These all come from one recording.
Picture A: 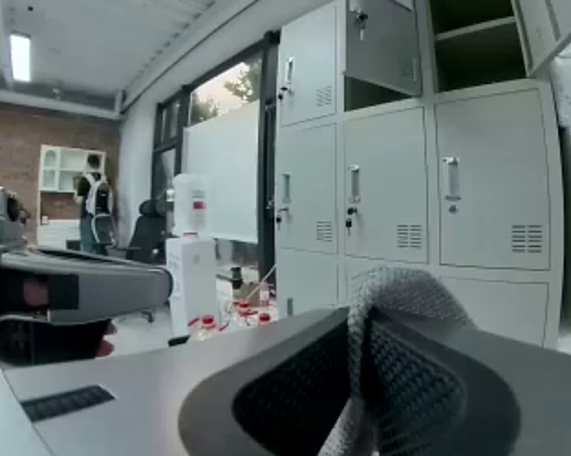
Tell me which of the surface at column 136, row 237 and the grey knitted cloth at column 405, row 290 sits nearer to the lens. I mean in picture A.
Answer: That's the grey knitted cloth at column 405, row 290.
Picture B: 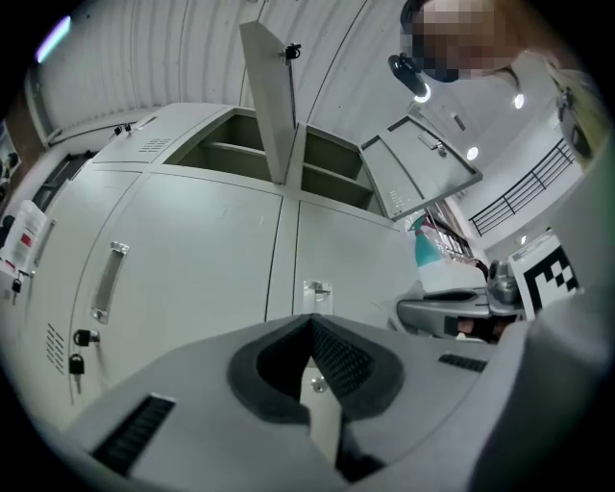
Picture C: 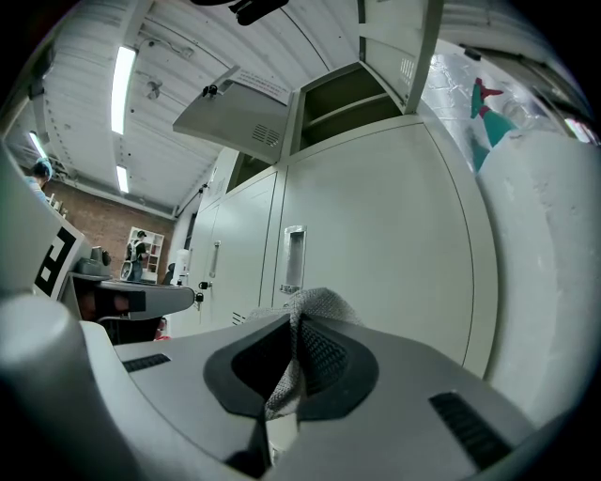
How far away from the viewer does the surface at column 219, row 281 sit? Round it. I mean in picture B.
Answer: Roughly 0.15 m.
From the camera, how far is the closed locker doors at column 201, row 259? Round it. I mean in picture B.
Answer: The depth is 0.15 m.
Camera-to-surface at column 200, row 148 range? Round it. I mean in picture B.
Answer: The camera is 0.31 m from the surface at column 200, row 148.
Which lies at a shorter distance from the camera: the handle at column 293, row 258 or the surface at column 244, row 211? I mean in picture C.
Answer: The handle at column 293, row 258 is nearer the lens.
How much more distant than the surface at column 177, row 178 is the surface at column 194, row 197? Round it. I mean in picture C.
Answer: Roughly 0.49 m.
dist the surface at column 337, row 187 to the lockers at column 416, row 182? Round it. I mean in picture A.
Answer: About 0.26 m, straight-line.
